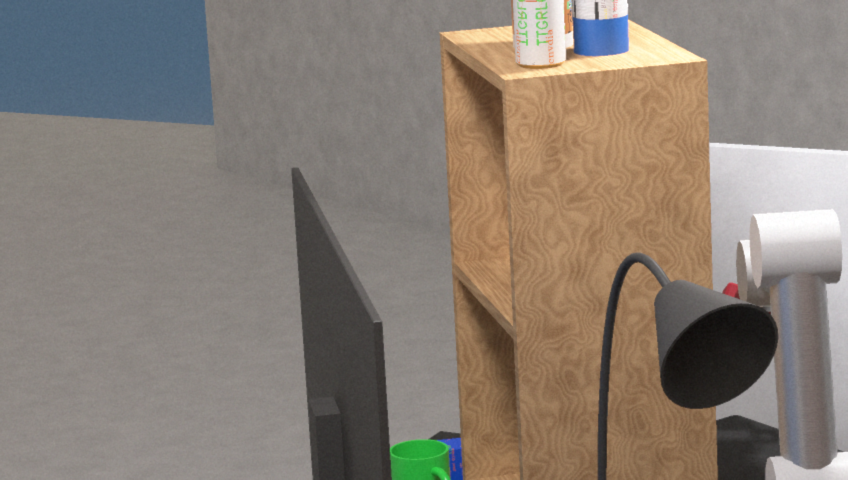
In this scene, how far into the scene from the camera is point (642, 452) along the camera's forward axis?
8.944 feet

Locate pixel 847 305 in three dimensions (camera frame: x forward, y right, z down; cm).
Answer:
(326.8, 55.2, 8.5)

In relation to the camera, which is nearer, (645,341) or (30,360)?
(645,341)

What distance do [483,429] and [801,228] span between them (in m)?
0.560

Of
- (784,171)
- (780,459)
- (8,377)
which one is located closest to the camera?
(780,459)

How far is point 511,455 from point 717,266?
49.2 centimetres

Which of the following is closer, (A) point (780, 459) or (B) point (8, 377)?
(A) point (780, 459)

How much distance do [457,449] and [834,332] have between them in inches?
22.56

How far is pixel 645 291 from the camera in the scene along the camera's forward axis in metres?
2.682

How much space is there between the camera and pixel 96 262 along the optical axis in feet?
22.563

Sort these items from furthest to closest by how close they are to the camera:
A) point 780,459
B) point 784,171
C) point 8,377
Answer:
point 8,377 → point 784,171 → point 780,459

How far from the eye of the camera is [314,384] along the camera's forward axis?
8.814ft

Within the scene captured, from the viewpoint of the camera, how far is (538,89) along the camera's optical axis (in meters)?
2.602

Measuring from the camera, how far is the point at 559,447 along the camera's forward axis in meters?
2.704

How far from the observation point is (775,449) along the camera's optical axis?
10.152ft

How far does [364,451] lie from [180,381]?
11.652 ft

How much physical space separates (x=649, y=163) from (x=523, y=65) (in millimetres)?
169

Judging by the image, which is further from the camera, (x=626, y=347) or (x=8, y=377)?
(x=8, y=377)

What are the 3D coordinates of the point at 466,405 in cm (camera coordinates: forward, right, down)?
(298.3, 5.1, 19.7)

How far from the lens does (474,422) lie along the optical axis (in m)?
2.990

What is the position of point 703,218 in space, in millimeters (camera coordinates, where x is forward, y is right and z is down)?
(2676, 298, -23)

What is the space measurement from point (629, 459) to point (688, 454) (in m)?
0.067

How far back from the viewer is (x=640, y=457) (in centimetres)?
272.7
